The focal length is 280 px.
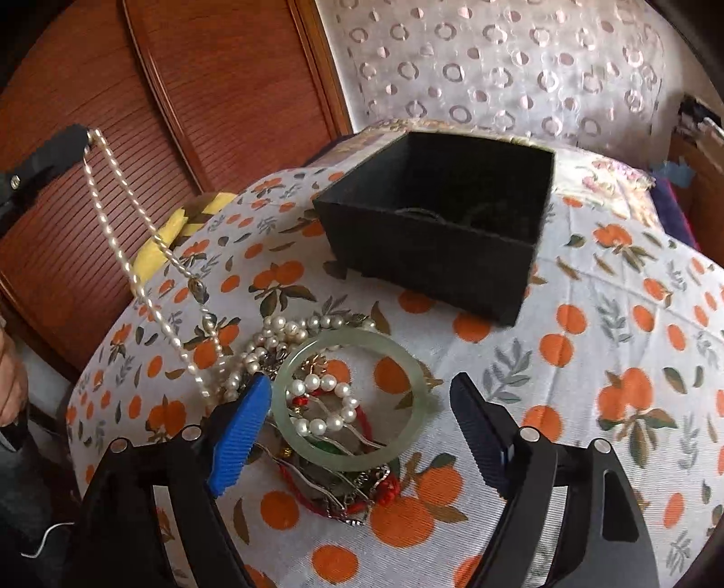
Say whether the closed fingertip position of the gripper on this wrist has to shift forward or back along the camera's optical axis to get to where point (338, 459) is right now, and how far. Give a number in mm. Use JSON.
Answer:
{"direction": "back", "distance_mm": 26}

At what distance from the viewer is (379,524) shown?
92 mm

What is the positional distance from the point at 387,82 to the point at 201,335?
2174mm

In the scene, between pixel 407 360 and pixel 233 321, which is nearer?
pixel 407 360

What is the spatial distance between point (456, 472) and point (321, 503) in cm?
6.2

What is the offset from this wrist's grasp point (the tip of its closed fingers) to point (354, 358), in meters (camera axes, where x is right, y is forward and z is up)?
(-0.004, 0.020, 0.008)

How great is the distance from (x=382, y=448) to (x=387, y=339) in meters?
0.06

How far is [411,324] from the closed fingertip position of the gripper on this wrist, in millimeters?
45

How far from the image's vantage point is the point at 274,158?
0.93m

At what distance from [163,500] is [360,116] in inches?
95.62

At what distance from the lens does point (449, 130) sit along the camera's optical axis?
3.385 ft

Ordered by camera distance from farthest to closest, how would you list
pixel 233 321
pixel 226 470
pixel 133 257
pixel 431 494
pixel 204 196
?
pixel 133 257, pixel 204 196, pixel 233 321, pixel 431 494, pixel 226 470

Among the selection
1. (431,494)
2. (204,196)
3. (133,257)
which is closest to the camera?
(431,494)

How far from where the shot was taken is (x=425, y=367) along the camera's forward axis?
135 mm

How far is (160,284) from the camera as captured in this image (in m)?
0.27

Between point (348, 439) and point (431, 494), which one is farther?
point (348, 439)

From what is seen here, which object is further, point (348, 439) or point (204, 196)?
point (204, 196)

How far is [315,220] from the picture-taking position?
0.25 meters

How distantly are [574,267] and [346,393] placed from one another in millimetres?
167

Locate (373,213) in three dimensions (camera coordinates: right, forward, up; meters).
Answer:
(0.007, 0.134, 0.046)

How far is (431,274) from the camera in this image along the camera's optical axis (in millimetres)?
144

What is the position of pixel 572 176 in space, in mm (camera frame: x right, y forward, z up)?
(718, 663, 436)

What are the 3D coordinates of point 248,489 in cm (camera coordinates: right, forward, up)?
(-5.7, 11.2, -9.4)

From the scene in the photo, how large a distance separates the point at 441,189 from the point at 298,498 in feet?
0.81

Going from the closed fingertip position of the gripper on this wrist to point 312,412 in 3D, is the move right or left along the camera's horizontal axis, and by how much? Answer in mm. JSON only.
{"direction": "left", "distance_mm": 24}

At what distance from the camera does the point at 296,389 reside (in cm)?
12.7

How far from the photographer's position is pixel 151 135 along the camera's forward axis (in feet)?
1.73
